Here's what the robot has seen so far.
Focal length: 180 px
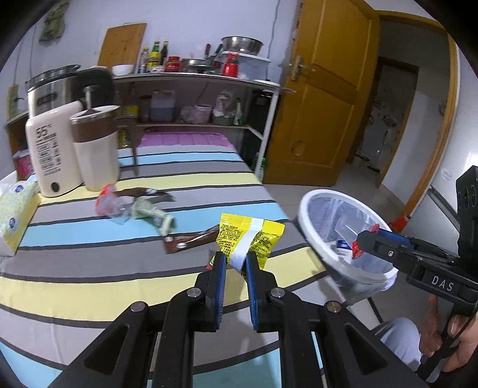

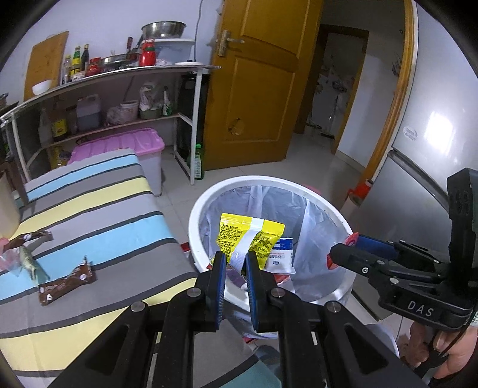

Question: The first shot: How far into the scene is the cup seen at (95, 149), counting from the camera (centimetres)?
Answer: The distance between the lens and the cup seen at (95, 149) is 21.0 cm.

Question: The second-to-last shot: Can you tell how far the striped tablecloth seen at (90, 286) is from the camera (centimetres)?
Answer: From the lens, the striped tablecloth seen at (90, 286) is about 13.6 cm away.

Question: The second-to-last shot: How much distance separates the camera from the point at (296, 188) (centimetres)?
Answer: The depth of the point at (296, 188) is 145.4 cm.

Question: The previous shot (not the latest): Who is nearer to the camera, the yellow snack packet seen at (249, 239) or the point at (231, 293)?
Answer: Of the yellow snack packet seen at (249, 239) and the point at (231, 293), the one in front from the camera's view is the yellow snack packet seen at (249, 239).

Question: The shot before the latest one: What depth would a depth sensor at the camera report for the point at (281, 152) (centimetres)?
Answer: The image puts the point at (281, 152) at a depth of 124.7 cm.

